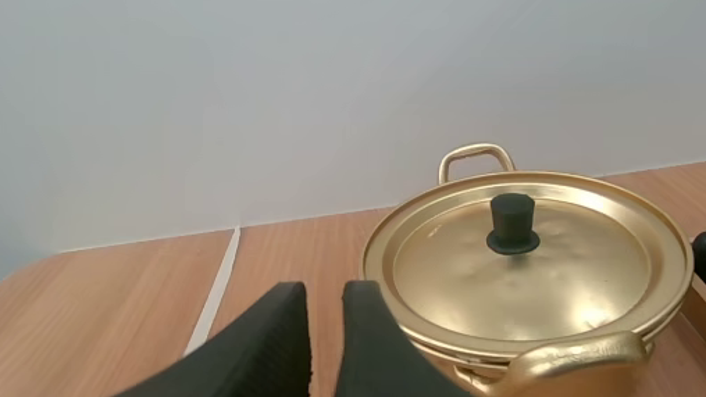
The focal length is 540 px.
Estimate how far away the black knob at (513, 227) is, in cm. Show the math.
Real size: about 3.2 cm
Endpoints: (513, 193), (513, 254)
Size in the image = 254 - 193 = 61 px
Distance = focal length * real size / size in the image = 540 * 3.2 / 61 = 28.3 cm
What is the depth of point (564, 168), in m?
0.50
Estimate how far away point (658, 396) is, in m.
0.28
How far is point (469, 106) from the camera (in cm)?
47.3
